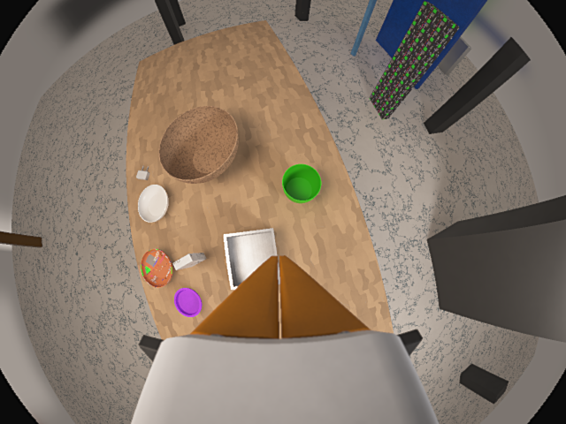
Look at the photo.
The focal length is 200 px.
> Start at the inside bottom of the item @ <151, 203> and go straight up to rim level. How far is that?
about 1in
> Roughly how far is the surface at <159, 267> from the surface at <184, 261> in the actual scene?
about 5in
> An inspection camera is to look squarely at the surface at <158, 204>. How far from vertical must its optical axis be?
about 0 deg
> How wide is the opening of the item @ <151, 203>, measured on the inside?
about 4in
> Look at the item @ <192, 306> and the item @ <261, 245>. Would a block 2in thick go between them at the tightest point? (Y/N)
Y
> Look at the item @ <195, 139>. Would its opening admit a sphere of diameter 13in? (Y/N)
N
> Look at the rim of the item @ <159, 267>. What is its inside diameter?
about 4in
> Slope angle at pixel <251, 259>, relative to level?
about 0 deg
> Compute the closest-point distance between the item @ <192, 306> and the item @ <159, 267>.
about 1in
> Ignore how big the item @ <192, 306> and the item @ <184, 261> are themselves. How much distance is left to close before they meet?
about 2in
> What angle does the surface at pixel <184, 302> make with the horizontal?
about 1 deg
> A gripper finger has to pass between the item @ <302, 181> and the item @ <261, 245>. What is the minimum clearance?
about 3in
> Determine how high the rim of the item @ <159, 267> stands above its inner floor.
about 1in
